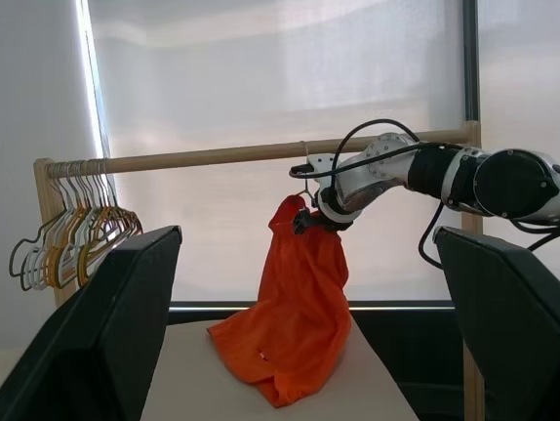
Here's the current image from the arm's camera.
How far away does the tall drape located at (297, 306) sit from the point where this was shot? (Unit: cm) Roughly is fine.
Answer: Looks like 65 cm.
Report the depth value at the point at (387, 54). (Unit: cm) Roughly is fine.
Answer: I'd say 133 cm.
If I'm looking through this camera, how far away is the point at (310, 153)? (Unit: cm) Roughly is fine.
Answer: The camera is 63 cm from the point at (310, 153).
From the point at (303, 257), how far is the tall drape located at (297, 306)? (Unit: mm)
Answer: 84 mm or so.
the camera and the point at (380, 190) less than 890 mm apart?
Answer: yep
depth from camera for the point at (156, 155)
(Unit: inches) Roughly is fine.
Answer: About 28 in from the camera.
